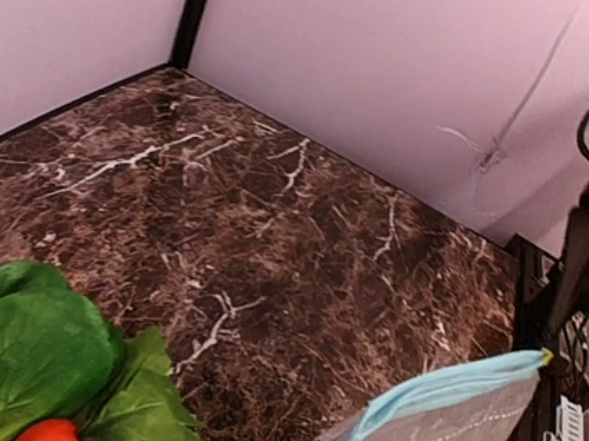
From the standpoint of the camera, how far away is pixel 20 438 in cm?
22.5

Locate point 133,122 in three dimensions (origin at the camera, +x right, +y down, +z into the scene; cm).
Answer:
(-23.6, -14.2, 65.8)

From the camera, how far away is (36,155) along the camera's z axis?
0.535 metres

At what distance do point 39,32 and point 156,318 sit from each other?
40.7cm

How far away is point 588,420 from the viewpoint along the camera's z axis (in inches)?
19.79

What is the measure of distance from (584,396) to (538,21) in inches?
21.87

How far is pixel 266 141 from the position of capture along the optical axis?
74.0 centimetres

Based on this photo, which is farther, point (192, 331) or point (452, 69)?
point (452, 69)

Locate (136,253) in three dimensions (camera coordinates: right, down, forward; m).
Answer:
(-0.168, 0.036, 0.486)

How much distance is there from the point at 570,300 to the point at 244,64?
751 mm

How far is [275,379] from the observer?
0.431m

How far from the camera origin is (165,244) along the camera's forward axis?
51.0 cm

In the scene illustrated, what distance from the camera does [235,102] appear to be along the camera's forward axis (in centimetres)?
80.4

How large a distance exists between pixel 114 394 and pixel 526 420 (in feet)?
1.507

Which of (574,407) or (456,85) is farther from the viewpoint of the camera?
(456,85)

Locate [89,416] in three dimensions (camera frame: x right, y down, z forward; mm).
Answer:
(-126, 120, 255)

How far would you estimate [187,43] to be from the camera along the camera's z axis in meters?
0.862

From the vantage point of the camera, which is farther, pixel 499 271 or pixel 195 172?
pixel 499 271

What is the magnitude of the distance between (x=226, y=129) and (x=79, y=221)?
0.307 meters

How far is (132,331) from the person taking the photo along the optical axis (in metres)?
0.415

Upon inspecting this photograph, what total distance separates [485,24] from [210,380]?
634 millimetres

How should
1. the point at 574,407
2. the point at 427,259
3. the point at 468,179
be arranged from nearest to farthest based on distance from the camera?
the point at 574,407 → the point at 427,259 → the point at 468,179

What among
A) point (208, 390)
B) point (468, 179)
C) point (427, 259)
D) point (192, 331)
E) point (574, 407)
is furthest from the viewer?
point (468, 179)
